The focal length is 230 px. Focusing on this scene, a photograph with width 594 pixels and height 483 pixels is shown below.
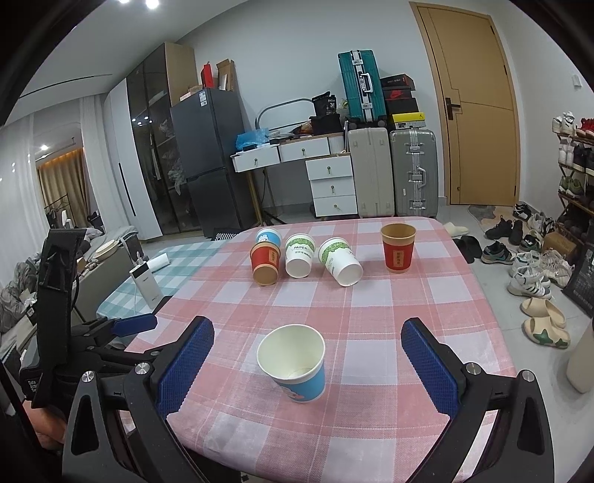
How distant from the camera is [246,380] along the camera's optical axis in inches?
11.11

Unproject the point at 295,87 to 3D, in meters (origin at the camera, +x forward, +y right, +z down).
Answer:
(1.726, -0.114, -1.601)

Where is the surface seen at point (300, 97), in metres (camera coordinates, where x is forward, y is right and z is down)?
(1.769, -0.060, -1.496)

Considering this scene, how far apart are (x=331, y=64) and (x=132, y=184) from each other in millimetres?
2701

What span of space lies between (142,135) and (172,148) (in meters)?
0.567

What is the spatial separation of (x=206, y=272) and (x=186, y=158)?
1.814m

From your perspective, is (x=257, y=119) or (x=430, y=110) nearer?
(x=430, y=110)

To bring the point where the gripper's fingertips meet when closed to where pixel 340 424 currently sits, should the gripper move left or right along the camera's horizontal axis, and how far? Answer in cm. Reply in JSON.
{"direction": "right", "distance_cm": 3.6}

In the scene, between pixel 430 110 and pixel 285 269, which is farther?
pixel 430 110

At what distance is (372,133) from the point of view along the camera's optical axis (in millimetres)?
1419

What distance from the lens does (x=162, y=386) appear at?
6.0 cm

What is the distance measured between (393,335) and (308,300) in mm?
173

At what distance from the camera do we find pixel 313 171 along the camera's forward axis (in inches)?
66.02

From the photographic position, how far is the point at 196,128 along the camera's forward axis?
165.0 cm

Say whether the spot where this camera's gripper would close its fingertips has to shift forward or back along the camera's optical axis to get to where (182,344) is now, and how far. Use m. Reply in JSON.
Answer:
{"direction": "back", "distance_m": 0.046}

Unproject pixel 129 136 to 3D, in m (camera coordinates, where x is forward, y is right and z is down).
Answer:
(1.858, -2.192, -1.482)

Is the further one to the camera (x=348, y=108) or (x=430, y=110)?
(x=430, y=110)

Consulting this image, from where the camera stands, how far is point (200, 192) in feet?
6.503

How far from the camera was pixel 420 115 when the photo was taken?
52.77 inches

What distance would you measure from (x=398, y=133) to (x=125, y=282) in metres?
1.918

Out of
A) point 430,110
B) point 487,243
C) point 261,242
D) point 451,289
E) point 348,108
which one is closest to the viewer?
point 451,289

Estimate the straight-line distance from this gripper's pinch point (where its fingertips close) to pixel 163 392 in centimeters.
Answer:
8.8

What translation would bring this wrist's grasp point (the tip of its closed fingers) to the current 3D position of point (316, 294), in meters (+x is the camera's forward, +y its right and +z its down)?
(0.303, 0.017, 0.035)

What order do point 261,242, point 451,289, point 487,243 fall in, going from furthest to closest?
point 487,243 → point 261,242 → point 451,289

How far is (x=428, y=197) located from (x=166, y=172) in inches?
102.83

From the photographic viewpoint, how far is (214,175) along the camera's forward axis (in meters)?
1.860

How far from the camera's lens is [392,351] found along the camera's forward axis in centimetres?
28.5
